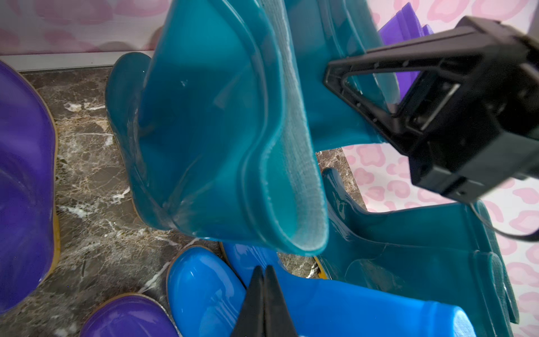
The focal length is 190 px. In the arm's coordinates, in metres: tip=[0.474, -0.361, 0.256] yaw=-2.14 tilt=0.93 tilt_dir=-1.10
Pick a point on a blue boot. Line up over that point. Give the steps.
Blue boot: pixel (204, 291)
Going straight down, the gripper lands at: (173, 244)
Error right in the image: about 0.039 m
Error up in the image: about -0.055 m
Image right, in the arm's axes = (cos(yaw), sin(yaw)) = (cos(-2.14), sin(-2.14)) = (-0.539, -0.842)
Image up, in the arm's axes = (-sin(yaw), cos(yaw)) = (0.842, -0.539)
Move = error right * image right + error up * image up = 0.039 * (-0.539, -0.842) + (-0.055) * (0.842, -0.539) = (-0.067, -0.003) m
New position = tip + move = (0.474, -0.361) + (-0.067, -0.003) = (0.407, -0.364) m
Length of the move = sqrt((-0.067)^2 + (-0.003)^2) = 0.067 m
Lined up to begin with (within 0.02 m)? 0.067 >= 0.02, so no
